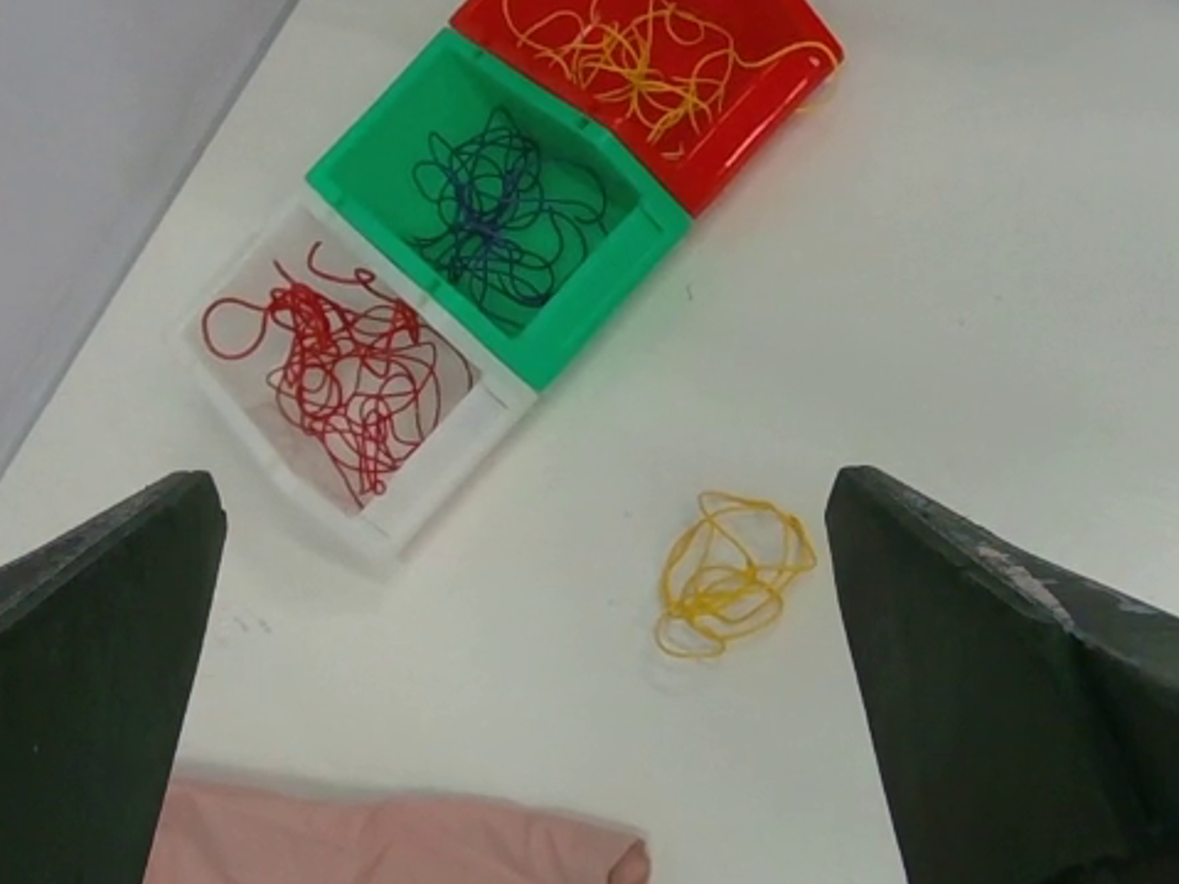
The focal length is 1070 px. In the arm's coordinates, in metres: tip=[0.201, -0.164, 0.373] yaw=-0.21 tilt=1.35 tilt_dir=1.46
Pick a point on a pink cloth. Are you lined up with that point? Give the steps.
Pink cloth: at (276, 867)
Going straight down, the gripper lands at: (882, 730)
Gap right in the picture ≈ -0.282 m
Gap up in the picture ≈ -0.051 m
Picture right, in the arm's axes = (cos(yaw), sin(yaw)) = (cos(-0.21), sin(-0.21)) = (0.978, -0.208)
Picture up, in the arm's axes = (-sin(yaw), cos(yaw)) = (0.208, 0.978)
Move = gap right × picture right + gap up × picture up = -0.282 × (0.978, -0.208) + (-0.051) × (0.208, 0.978) = (-0.286, 0.009) m
Goal = tip + move = (0.201, -0.164) + (-0.286, 0.009) = (-0.085, -0.155) m
Length of the move = √((-0.286)² + 0.009²) = 0.286 m
Lined up (within 0.02 m)? 0.286 ≥ 0.02, so no
